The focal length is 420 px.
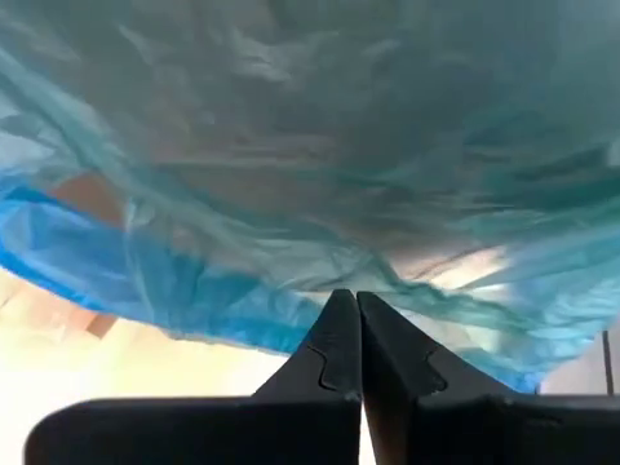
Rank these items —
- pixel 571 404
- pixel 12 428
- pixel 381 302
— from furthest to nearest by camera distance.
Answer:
pixel 12 428 → pixel 381 302 → pixel 571 404

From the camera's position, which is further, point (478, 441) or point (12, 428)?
point (12, 428)

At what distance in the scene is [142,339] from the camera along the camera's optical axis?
22.5 centimetres

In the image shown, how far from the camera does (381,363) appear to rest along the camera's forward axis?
7.3 cm

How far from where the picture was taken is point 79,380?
0.20 metres

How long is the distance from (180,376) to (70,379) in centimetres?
5.3

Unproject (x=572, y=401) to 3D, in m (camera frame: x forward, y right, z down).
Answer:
(0.034, 0.022, 0.014)

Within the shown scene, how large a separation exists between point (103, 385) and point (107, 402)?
0.20m

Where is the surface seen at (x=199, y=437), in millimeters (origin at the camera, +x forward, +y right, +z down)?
(35, -9, 17)

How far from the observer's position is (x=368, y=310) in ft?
0.29

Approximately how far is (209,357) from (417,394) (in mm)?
204

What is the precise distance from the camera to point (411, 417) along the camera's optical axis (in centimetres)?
6.0

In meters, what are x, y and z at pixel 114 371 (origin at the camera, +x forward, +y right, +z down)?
(0.212, -0.099, 0.070)

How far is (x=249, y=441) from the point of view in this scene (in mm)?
35

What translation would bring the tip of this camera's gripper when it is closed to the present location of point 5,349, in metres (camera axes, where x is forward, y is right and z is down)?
(0.080, -0.149, 0.032)

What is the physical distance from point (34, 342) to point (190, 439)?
20.2 cm

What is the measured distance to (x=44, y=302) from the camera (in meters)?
0.20

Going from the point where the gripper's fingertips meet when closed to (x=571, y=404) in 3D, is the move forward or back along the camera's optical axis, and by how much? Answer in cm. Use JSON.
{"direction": "back", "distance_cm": 7.5}

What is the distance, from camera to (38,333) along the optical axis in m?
0.20

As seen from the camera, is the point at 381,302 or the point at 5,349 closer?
the point at 381,302

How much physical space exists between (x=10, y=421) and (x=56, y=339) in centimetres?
3.7

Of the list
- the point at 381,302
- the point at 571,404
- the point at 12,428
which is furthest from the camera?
the point at 12,428

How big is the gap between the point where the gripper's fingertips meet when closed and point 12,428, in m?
0.17

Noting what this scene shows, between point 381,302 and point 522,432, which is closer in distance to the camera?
point 522,432

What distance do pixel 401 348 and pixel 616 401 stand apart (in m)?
0.04

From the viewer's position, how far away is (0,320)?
19.1 centimetres
